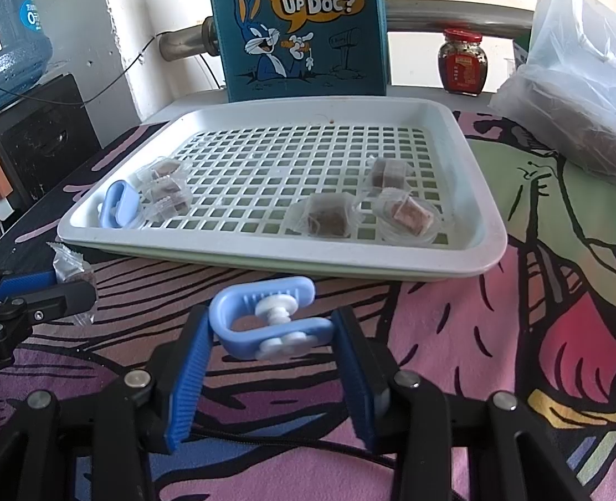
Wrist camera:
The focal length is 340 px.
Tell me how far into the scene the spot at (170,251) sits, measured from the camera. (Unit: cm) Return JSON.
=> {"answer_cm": 18.3}
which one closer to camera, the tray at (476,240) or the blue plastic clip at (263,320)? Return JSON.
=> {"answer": "blue plastic clip"}
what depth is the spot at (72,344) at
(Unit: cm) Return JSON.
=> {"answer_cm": 17.5}
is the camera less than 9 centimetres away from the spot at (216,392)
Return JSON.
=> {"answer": false}
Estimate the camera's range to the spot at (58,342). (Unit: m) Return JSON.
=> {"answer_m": 0.176}
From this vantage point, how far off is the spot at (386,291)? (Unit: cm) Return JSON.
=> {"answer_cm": 19.3}
